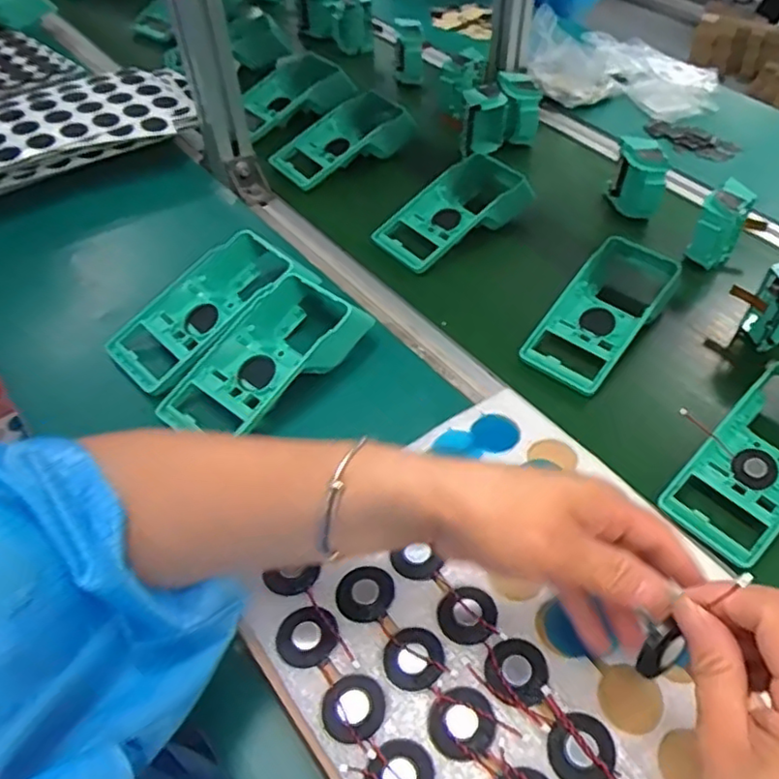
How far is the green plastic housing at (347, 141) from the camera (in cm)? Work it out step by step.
Edge pixels: (291, 182), (399, 105)
Real size ≈ 17.0 cm
Size in pixels = √((399 − 291)² + (182 − 105)²) = 133 px
Focal length ≈ 630 px
Distance = focal length × real size / size in pixels = 630 × 17.0 / 133 = 80.5 cm
